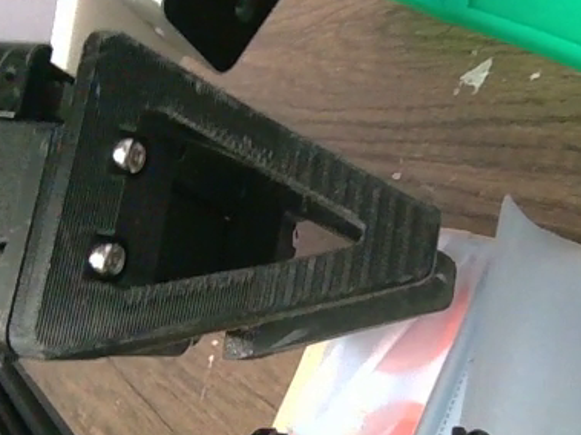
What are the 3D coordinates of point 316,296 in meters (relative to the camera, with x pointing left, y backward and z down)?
(-0.005, -0.116, 0.015)

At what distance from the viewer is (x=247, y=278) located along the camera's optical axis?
11.7cm

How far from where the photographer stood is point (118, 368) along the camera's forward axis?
367mm

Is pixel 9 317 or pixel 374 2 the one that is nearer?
pixel 9 317

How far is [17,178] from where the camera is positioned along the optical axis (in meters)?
0.13

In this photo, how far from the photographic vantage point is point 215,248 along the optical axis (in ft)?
0.63

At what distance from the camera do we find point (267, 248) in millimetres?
195

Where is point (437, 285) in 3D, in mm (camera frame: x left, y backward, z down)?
(-44, -175, 20)

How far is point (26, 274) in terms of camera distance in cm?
11.9

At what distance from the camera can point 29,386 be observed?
17.27 inches

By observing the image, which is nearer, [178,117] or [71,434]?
[178,117]

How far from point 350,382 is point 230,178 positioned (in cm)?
9.3

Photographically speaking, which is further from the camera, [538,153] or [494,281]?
[538,153]

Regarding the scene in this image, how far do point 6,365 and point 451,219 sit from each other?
393 millimetres

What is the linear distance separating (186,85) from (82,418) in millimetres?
304

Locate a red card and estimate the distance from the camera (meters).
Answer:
[413,372], 0.208 meters

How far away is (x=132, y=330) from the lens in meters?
0.12

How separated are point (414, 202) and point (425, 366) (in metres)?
0.11
